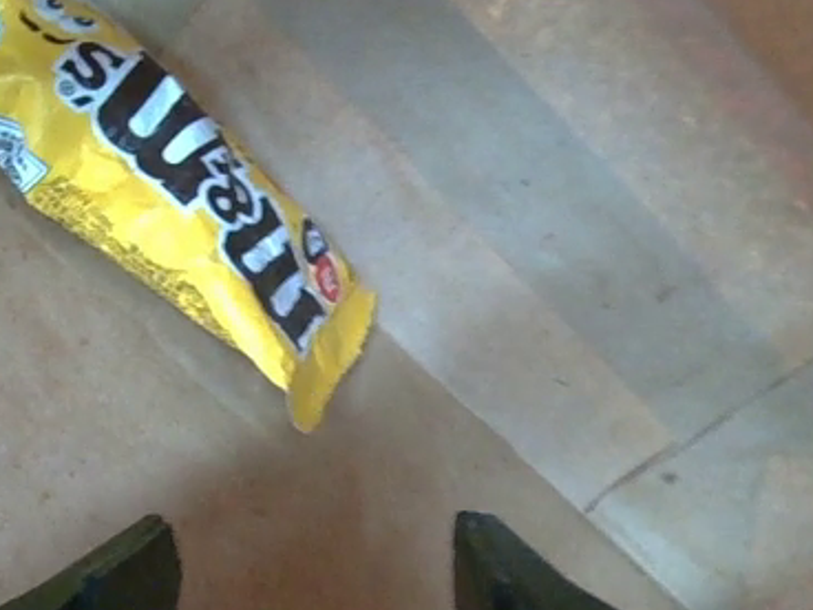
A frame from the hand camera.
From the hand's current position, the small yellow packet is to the left.
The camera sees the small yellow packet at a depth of 18.0 centimetres.
